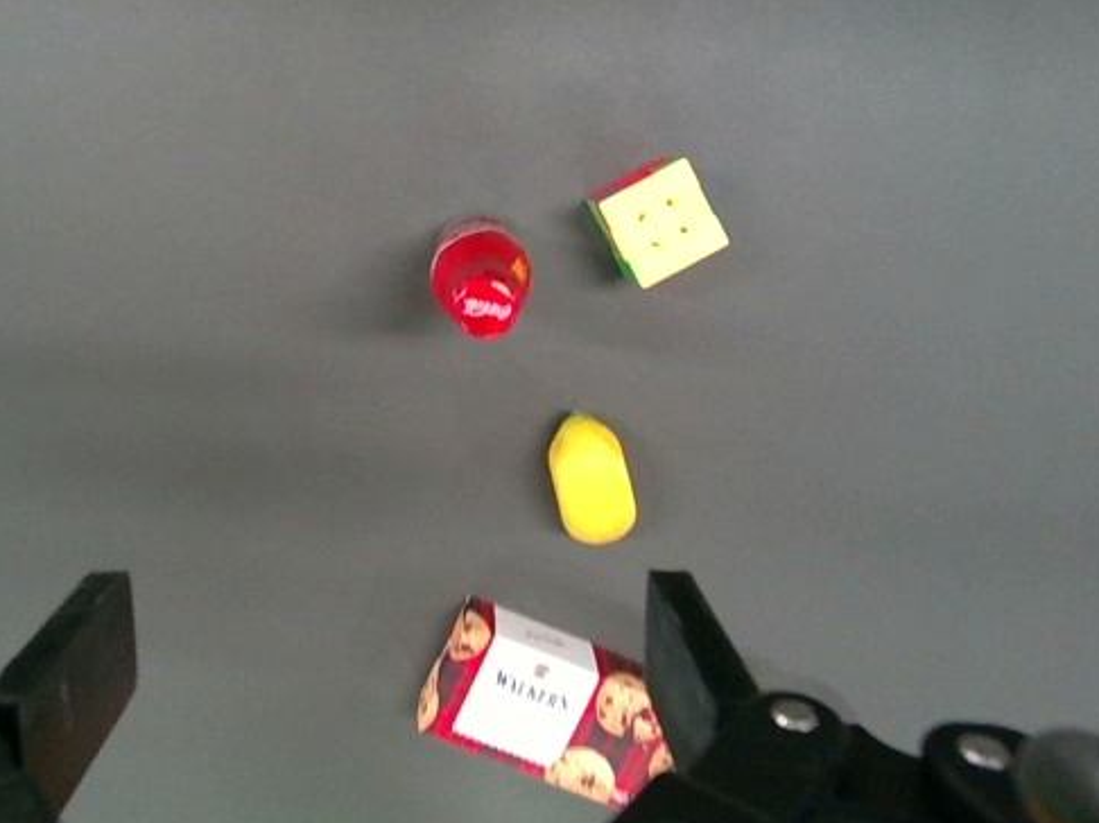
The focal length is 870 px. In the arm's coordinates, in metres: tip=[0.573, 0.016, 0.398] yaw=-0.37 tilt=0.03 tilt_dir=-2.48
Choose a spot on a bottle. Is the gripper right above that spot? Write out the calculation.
Bottle: at (478, 279)
Where the gripper would land: (431, 277)
Error right in the image ≈ 0.027 m
Error up in the image ≈ 0.014 m
Image right, in the arm's axes = (cos(yaw), sin(yaw)) = (cos(-0.37), sin(-0.37)) = (0.932, -0.362)
Image up, in the arm's axes = (-sin(yaw), cos(yaw)) = (0.362, 0.932)
Move = error right × image right + error up × image up = 0.027 × (0.932, -0.362) + 0.014 × (0.362, 0.932) = (0.030, 0.003) m
New position = tip + move = (0.573, 0.016) + (0.030, 0.003) = (0.603, 0.019) m
Length of the move = √(0.030² + 0.003²) = 0.030 m
Lined up (within 0.02 m)? 0.030 ≥ 0.02, so no
